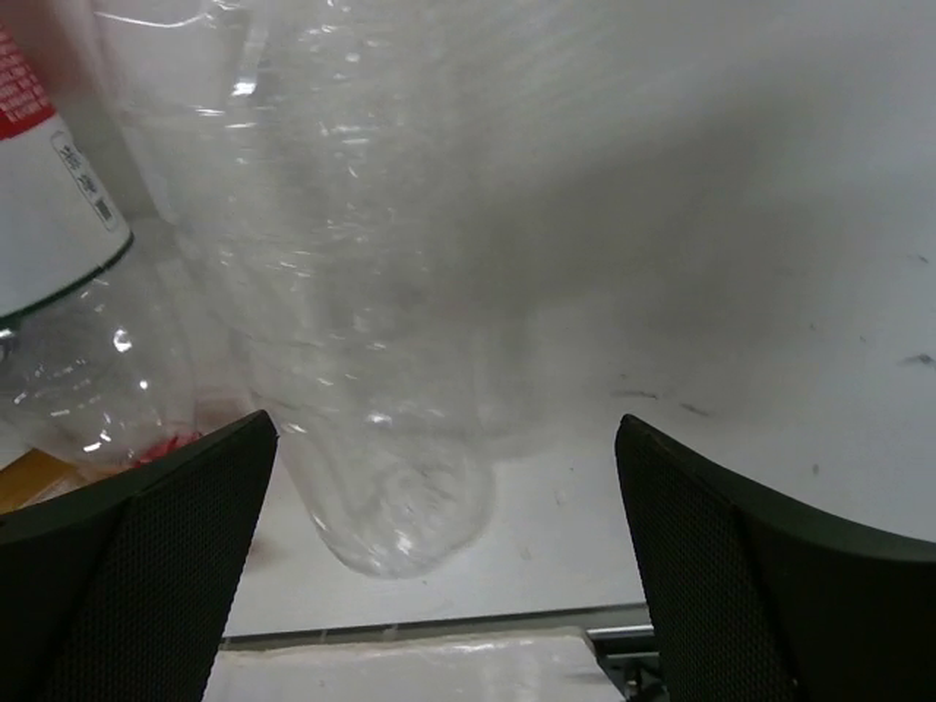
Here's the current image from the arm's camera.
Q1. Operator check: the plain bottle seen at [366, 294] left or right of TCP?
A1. Left.

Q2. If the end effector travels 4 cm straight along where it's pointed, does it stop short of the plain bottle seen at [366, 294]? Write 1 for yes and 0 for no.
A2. 1

